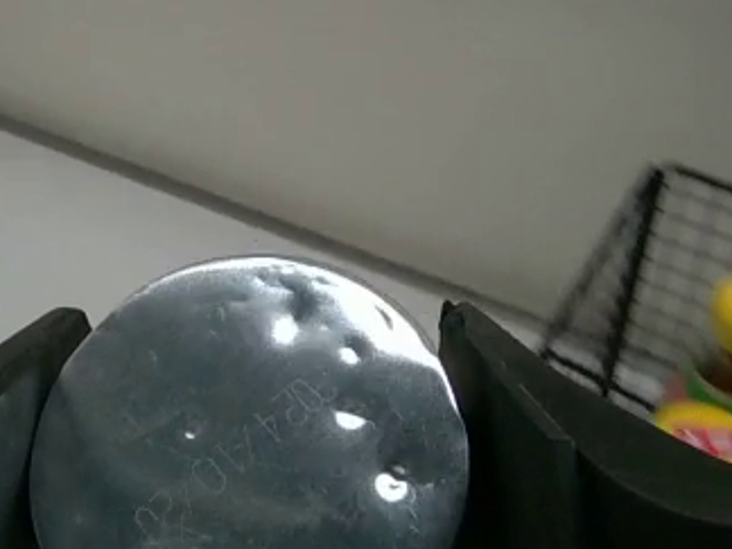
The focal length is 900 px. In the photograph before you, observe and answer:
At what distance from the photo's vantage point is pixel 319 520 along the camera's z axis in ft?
0.349

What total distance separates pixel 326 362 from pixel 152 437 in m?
0.024

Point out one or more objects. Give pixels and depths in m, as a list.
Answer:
- white jar (249, 452): 0.110 m

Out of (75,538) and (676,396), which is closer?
(75,538)

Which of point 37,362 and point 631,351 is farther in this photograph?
point 631,351

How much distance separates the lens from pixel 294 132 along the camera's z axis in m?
0.656

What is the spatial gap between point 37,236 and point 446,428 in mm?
632

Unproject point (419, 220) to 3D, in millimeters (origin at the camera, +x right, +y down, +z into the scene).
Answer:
(37, -40, 647)

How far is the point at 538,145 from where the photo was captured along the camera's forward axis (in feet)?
1.850

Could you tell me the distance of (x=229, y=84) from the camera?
2.167 ft

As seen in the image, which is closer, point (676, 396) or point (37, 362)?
point (37, 362)

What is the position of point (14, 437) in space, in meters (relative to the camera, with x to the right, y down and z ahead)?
(-0.044, 0.020, 0.110)

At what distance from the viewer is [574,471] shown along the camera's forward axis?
85 mm

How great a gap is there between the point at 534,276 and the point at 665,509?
0.568m

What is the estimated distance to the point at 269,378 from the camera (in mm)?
115

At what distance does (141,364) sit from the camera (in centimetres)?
11.6

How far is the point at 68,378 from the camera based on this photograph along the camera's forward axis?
11.6 cm
